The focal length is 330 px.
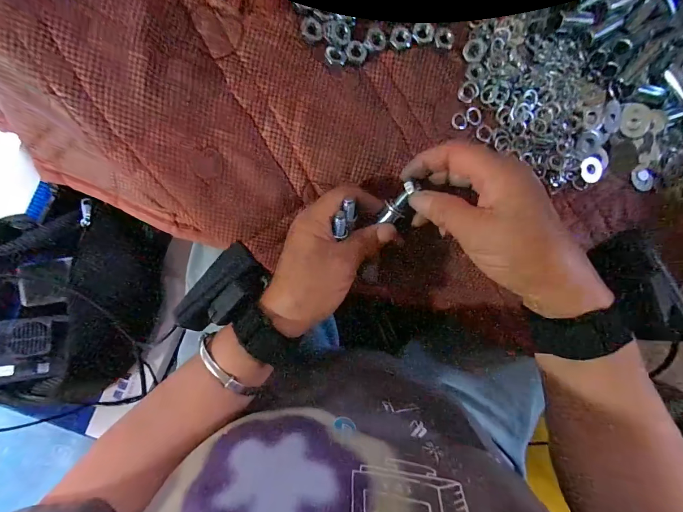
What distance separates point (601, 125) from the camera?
0.284 m

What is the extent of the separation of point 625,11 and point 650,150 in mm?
119

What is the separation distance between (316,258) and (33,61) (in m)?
0.217

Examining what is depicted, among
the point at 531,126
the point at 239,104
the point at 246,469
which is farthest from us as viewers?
the point at 531,126

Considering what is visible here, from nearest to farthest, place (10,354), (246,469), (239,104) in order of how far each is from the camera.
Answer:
(246,469) → (239,104) → (10,354)

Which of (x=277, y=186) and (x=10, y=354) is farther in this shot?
(x=10, y=354)

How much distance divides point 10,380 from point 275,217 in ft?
1.272

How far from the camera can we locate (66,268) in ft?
1.349

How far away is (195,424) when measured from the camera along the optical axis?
22.6 cm

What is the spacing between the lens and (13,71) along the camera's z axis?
213mm

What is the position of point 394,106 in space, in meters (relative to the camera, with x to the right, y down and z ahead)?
(0.043, -0.120, 0.267)

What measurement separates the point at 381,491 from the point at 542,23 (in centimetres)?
37.0

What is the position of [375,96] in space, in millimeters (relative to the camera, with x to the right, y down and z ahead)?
(27, -127, 265)

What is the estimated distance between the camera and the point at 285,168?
26.9 cm

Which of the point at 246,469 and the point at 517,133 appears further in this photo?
the point at 517,133

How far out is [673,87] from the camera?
279 millimetres

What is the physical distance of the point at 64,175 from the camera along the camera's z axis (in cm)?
31.3

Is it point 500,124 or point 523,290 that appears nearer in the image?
point 523,290

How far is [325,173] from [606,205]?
0.246 m

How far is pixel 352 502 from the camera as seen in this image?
179mm

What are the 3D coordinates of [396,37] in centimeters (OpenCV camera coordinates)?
(4.3, -17.0, 25.9)

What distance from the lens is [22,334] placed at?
15.36 inches

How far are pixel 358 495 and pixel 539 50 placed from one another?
0.356 m
